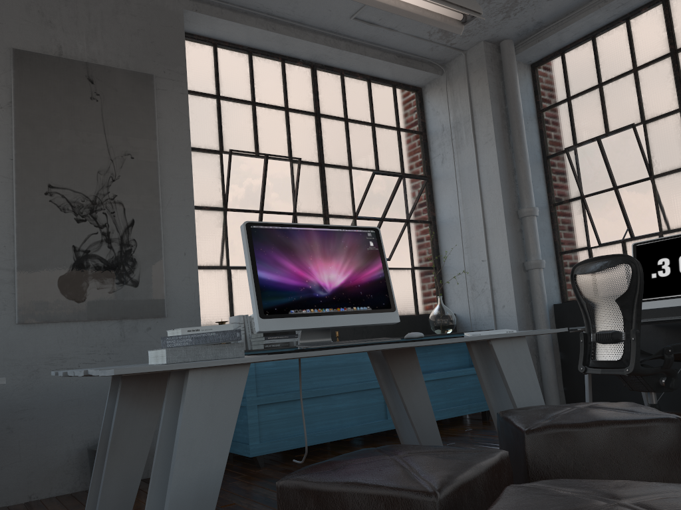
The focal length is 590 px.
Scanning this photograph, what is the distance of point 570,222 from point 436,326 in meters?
1.57

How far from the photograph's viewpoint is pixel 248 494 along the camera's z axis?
2960 millimetres

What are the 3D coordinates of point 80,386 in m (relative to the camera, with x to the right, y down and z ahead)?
(-1.52, 0.67, 3.46)

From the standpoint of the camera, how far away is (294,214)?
483cm

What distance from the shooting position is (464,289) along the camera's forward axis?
5.41 m

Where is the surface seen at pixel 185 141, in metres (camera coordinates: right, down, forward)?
(-1.07, -0.90, 4.06)

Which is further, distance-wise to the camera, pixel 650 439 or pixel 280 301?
pixel 280 301

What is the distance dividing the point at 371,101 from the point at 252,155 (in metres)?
1.53

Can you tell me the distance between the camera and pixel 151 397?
249 centimetres

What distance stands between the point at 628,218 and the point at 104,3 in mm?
4302

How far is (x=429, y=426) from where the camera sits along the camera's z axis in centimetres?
330

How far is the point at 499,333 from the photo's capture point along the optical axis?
2.63 meters

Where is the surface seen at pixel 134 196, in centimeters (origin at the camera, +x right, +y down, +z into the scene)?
(-133, -48, 378)

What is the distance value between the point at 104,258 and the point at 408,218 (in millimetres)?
2851

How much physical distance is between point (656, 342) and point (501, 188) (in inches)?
67.5

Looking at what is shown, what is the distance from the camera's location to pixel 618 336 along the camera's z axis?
328cm

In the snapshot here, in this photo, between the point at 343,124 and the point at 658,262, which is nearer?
the point at 658,262

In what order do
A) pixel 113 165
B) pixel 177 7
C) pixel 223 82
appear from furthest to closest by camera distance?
pixel 223 82 > pixel 177 7 > pixel 113 165

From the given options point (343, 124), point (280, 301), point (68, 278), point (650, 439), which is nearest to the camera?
point (650, 439)

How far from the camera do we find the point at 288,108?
4.95 m

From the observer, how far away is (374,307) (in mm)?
2675

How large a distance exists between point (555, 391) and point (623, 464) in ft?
11.0

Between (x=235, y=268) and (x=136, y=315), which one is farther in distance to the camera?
(x=235, y=268)
